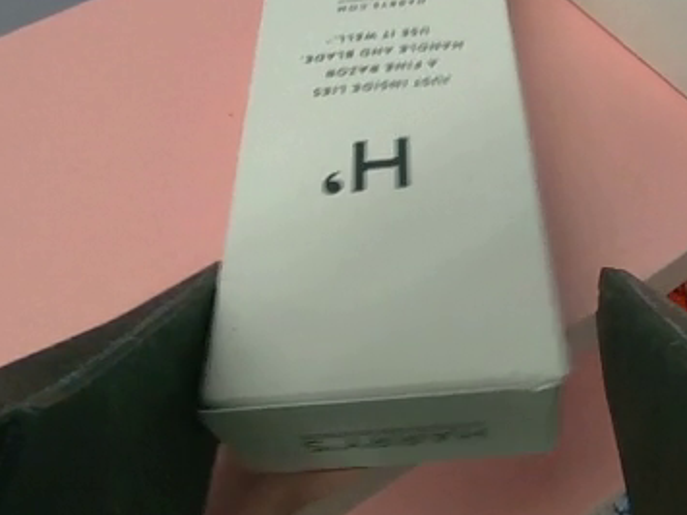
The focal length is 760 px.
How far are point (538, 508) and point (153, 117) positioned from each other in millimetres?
203

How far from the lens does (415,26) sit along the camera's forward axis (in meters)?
0.16

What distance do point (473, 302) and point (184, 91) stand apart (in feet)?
0.39

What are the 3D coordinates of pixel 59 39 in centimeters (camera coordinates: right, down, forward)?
(-8.4, -6.5, 23.4)

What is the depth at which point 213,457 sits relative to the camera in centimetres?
13.7

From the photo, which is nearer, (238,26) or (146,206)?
(146,206)

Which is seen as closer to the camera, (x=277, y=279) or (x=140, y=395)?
(x=140, y=395)

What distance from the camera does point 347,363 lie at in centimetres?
12.1

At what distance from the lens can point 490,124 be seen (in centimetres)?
14.5

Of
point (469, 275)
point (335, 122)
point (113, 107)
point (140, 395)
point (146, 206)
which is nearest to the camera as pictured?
point (140, 395)

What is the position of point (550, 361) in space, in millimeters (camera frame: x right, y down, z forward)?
(32, 16, 115)

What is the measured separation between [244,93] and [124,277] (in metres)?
0.06

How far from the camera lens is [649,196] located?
16.4 cm

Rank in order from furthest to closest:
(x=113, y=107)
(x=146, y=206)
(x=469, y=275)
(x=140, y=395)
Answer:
(x=113, y=107)
(x=146, y=206)
(x=469, y=275)
(x=140, y=395)

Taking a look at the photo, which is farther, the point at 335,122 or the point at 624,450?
the point at 335,122

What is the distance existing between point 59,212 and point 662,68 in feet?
0.51

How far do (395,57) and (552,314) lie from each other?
0.07 metres

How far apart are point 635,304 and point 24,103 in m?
0.18

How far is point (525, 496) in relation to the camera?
0.30 metres

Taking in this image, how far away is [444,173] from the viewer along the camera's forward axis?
0.456 feet

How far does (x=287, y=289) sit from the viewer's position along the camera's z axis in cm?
13.0

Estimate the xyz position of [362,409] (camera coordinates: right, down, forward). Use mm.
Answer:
(3, 24, 121)

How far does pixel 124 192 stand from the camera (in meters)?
0.19
